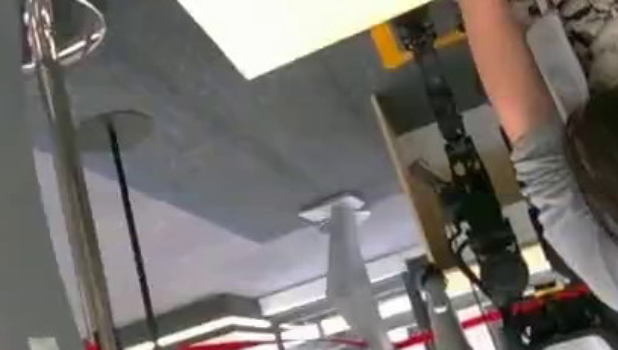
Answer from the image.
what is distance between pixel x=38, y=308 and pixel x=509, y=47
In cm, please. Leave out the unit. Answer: 77.3
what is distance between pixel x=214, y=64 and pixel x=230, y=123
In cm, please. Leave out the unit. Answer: 36.8
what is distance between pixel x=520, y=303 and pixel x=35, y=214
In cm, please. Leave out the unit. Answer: 128.2
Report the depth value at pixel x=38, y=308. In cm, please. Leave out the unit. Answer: 98.4
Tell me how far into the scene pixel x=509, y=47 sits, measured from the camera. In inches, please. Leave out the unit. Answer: 33.3
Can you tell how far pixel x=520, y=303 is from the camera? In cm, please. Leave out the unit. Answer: 179.0
